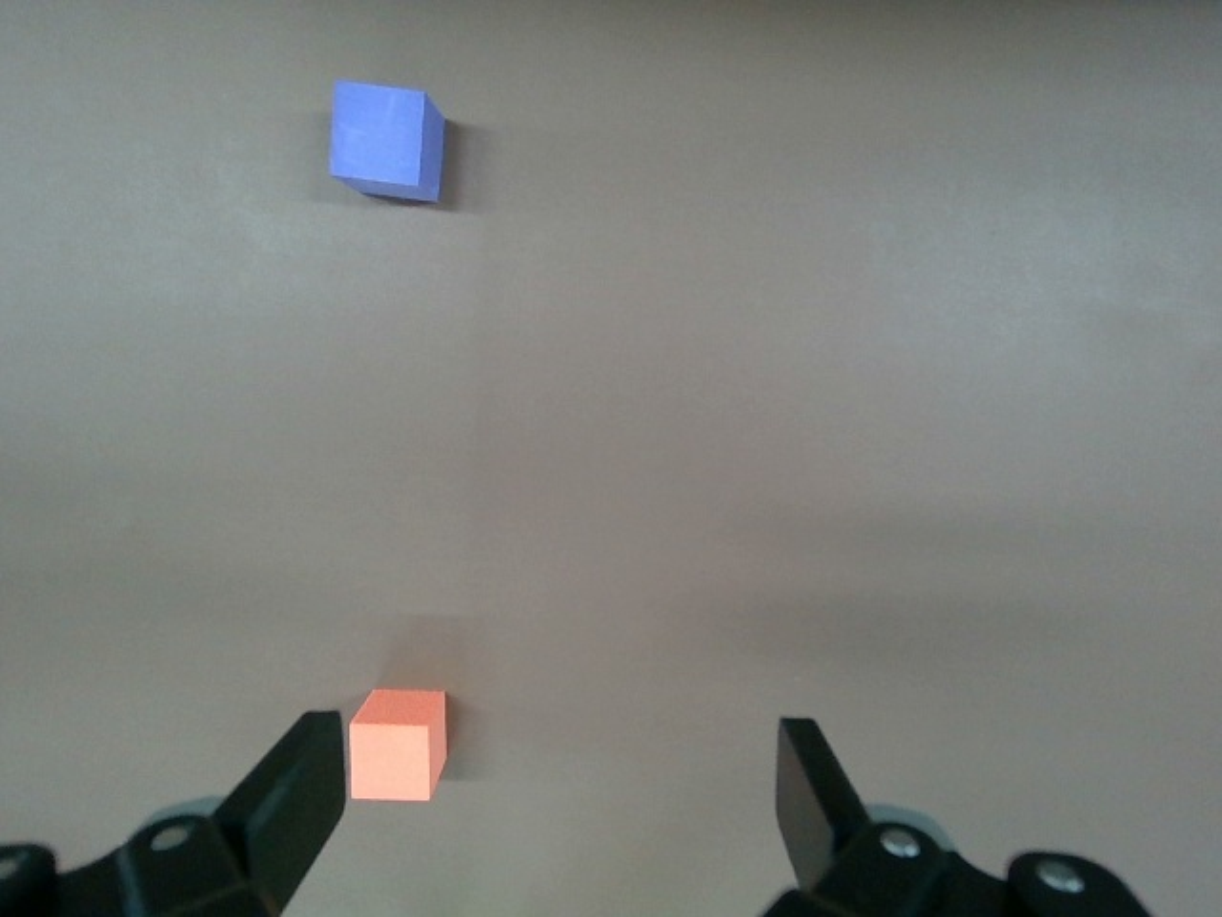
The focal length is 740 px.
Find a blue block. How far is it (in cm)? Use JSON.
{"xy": [388, 128], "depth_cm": 48.1}
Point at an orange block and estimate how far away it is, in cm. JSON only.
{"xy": [396, 730], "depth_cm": 55.7}
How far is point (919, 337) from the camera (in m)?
0.568
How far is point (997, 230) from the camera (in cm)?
55.5
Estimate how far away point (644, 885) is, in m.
0.647
